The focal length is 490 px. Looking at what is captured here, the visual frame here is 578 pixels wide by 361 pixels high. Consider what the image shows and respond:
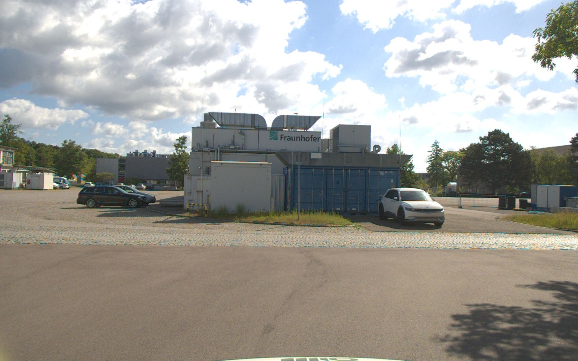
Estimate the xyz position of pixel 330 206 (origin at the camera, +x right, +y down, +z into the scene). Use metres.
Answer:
(1.96, 1.50, 26.32)

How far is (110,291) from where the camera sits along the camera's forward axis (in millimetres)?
6820

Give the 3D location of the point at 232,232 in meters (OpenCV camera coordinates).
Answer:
(-2.18, 1.87, 17.42)

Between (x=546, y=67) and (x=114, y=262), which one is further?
(x=546, y=67)

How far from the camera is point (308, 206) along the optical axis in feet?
85.9

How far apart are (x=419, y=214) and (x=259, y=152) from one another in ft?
45.2

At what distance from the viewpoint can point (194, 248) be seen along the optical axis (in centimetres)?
1206

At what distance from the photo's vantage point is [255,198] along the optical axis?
25224mm

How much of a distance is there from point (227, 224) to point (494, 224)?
12.4 meters

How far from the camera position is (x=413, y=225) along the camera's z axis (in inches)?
850

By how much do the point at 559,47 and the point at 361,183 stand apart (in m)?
16.8

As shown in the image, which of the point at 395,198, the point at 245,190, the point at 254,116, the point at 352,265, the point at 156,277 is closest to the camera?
the point at 156,277

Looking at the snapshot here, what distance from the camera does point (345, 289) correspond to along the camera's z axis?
7.16 meters

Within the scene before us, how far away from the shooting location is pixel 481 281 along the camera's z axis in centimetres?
831

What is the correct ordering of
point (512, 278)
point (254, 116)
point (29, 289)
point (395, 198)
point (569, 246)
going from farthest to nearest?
point (254, 116)
point (395, 198)
point (569, 246)
point (512, 278)
point (29, 289)

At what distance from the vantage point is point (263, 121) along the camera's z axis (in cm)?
3256

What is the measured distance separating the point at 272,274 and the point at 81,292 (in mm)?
3083

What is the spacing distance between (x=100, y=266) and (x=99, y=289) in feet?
6.80

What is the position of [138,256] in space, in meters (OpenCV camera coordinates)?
(-3.32, 1.61, 10.41)

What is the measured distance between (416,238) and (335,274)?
823 centimetres

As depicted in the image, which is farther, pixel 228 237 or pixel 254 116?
pixel 254 116

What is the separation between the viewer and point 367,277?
8323 mm

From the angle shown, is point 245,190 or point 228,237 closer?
point 228,237
